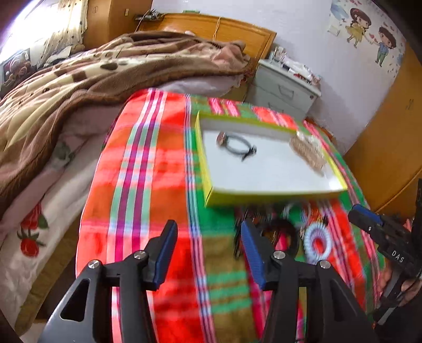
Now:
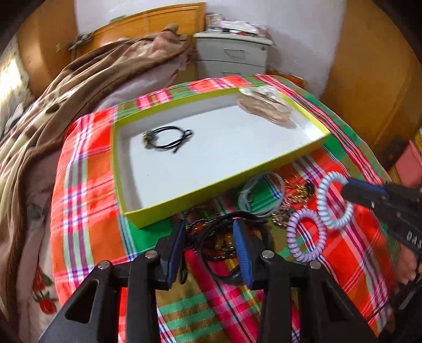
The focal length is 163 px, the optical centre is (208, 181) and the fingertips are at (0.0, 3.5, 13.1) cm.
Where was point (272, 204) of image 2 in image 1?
[300, 224]
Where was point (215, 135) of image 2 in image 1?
[271, 159]
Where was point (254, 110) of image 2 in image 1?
[299, 152]
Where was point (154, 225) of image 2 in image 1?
[221, 208]
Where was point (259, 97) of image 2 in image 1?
[307, 144]
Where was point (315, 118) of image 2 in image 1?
[340, 175]
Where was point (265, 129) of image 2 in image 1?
[304, 169]
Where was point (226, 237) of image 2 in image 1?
[272, 234]
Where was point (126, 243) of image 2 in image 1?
[191, 216]
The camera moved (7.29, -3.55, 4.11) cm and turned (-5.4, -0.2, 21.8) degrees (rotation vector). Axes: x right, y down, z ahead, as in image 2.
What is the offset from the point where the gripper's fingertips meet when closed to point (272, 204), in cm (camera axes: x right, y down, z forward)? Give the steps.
Match in image 1: (300, 224)
Lens distortion: too large to triangulate
Depth ≈ 15.9 cm
Right of the camera ≈ 6.6 cm
Down from the camera ≈ 2.4 cm
From the fingertips = (right, down, depth) - fingertips = (6.6, 2.4, 15.9) - (0.0, 3.5, 13.1) = (6.6, -1.1, 2.8) cm
Between the fingers? no
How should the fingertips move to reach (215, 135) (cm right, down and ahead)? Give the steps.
Match in image 1: (271, 159)
Lens distortion: too large to triangulate
Depth ≈ 21.2 cm
Right of the camera ≈ 1.0 cm
Down from the camera ≈ -6.2 cm
From the fingertips = (right, down, depth) - fingertips = (1.0, -6.2, 21.2) - (0.0, 3.5, 13.1) = (1.0, -9.7, 8.1) cm
Between the fingers? no
